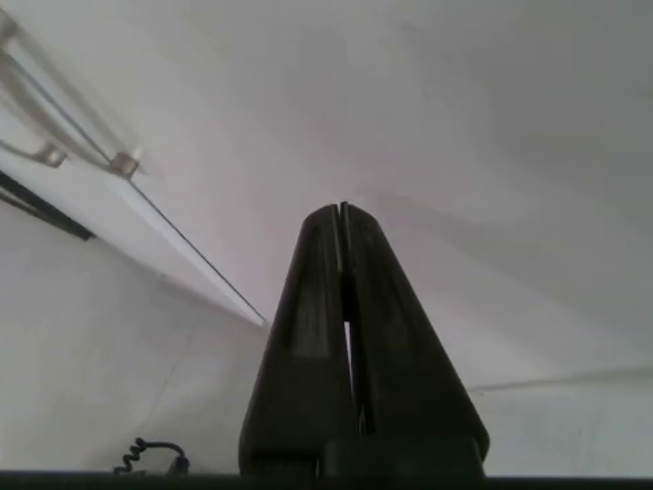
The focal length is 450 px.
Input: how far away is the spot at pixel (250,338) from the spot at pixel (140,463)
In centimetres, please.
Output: 31.0
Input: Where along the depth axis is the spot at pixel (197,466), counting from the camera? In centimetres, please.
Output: 82.0
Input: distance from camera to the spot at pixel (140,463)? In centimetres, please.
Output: 82.4
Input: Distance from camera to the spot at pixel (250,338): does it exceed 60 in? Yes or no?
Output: No.
